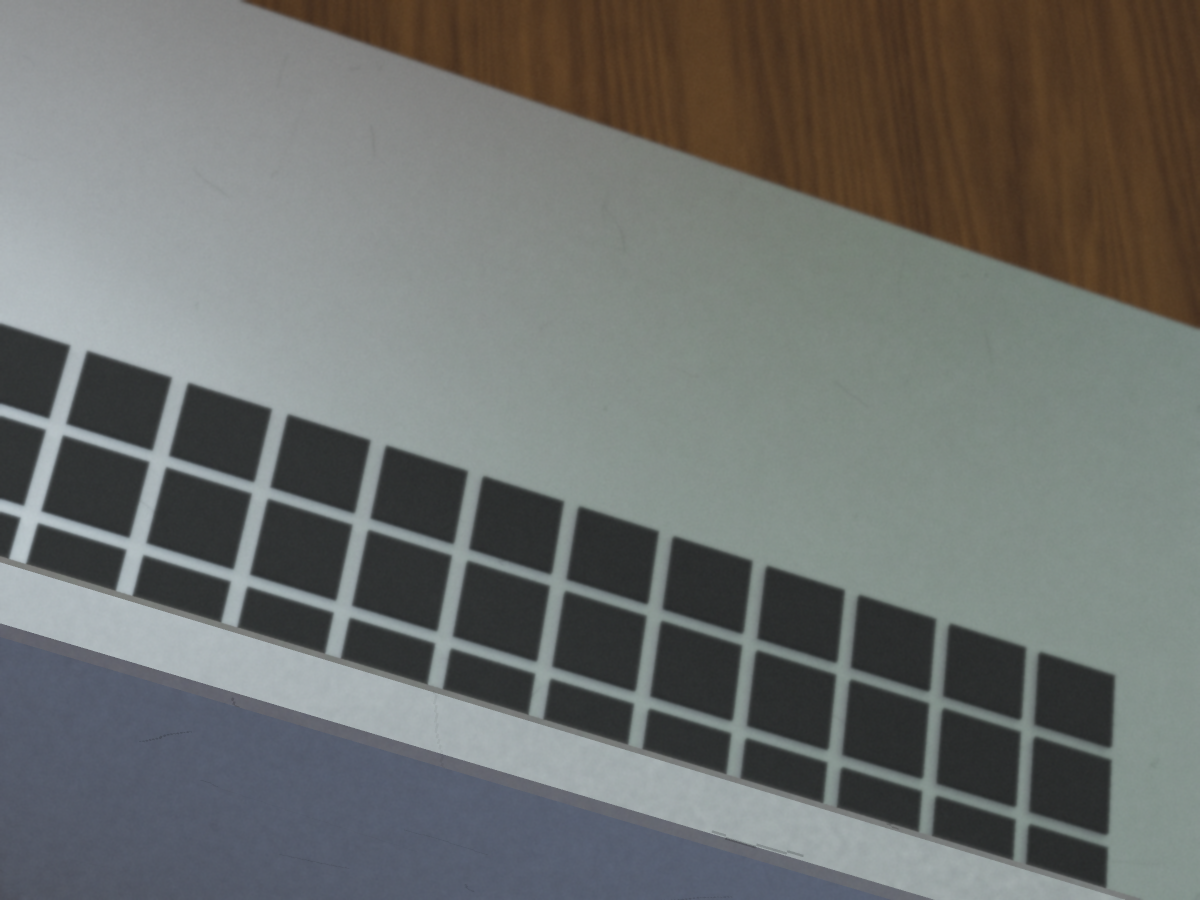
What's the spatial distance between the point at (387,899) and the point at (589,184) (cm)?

29.0

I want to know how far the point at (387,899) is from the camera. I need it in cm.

36.3

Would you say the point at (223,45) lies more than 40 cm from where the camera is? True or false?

true

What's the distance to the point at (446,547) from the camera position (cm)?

57.5

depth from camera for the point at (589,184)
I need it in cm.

63.3

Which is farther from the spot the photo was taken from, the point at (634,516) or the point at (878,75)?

point at (878,75)

